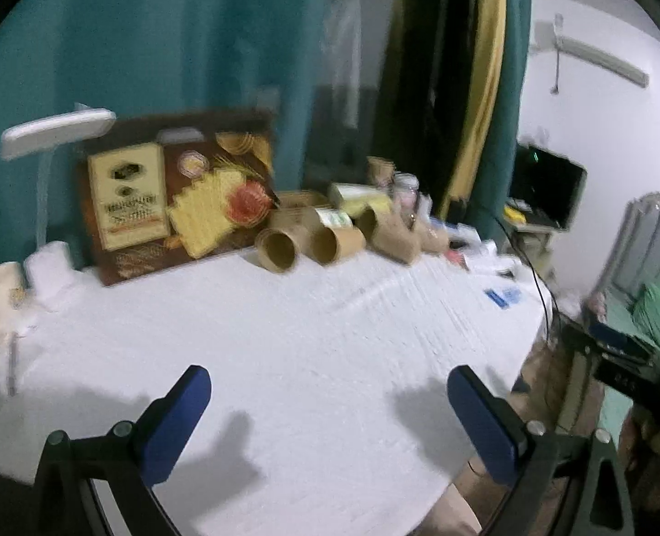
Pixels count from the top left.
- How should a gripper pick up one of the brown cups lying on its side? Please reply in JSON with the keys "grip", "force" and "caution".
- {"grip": "close the fingers across the cup's sides", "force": "gentle", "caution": "it may roll or get crushed, and other items are close by"}
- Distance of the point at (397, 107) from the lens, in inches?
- 44.8 inches
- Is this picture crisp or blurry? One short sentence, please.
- It is rather blurry, with soft edges and unreadable small print.
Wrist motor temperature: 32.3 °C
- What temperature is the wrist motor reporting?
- 32.3 °C
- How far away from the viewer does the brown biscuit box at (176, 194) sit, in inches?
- 15.2 inches
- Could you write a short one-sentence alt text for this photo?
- A robot gripper's two fingers reach over a cloth-covered table with assorted items gathered along its far side.
